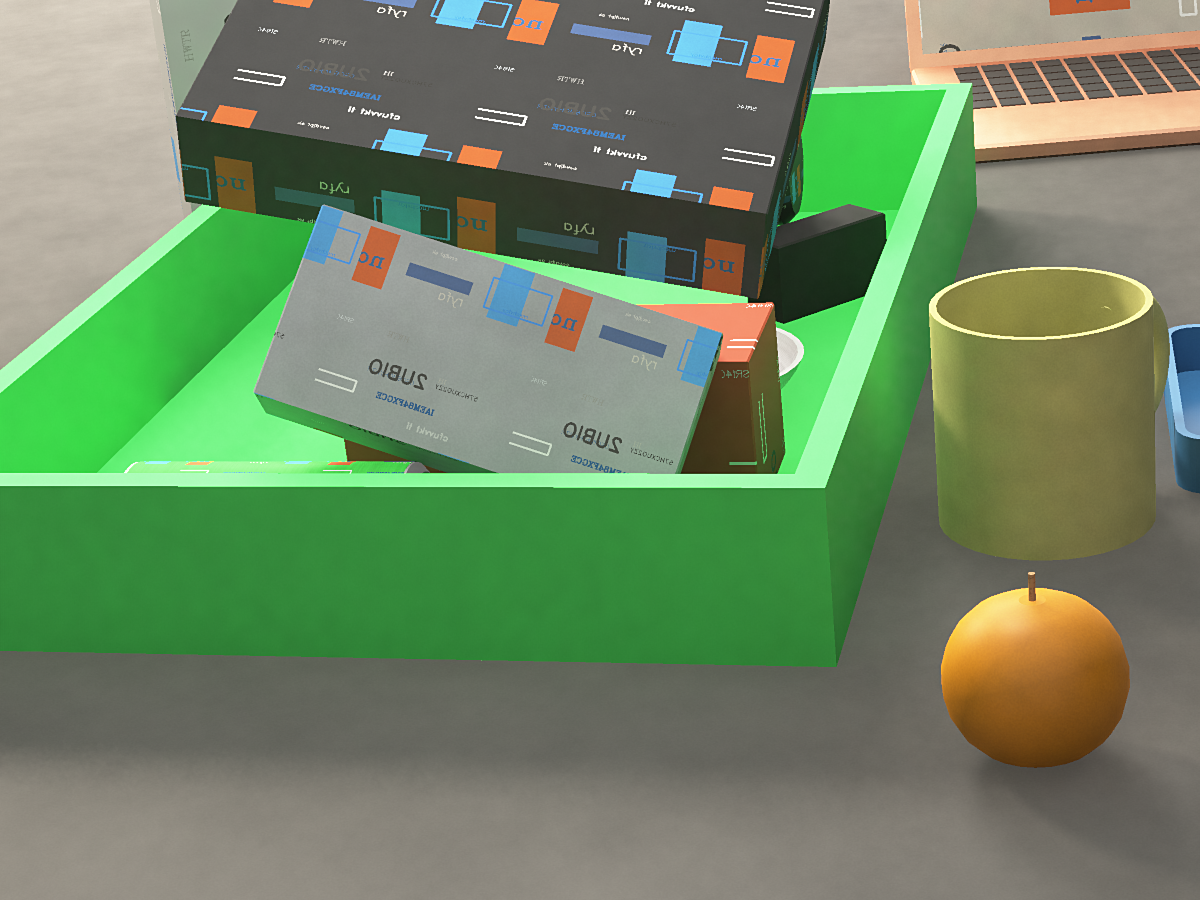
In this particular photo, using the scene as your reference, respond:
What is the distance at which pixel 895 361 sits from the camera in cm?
116.8

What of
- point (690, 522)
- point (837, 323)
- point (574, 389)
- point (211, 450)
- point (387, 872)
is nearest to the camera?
point (387, 872)

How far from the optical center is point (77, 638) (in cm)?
106.9

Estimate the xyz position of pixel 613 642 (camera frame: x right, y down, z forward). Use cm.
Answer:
(0.5, 7.5, 101.3)

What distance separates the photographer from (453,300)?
1073 millimetres

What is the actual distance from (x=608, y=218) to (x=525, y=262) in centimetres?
25.7

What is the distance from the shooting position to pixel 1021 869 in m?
0.849

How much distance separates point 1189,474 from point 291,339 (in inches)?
15.31

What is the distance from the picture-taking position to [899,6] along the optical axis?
205.0 cm

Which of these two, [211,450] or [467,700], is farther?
[211,450]

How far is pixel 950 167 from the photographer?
1.393 metres

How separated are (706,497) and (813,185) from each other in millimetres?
591

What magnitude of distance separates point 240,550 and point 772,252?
0.418 m

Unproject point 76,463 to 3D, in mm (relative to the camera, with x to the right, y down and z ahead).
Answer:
(-249, 6, 1231)

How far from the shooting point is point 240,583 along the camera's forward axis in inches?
40.99

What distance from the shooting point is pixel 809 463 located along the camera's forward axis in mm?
992

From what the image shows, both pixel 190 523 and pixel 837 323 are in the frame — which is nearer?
pixel 190 523
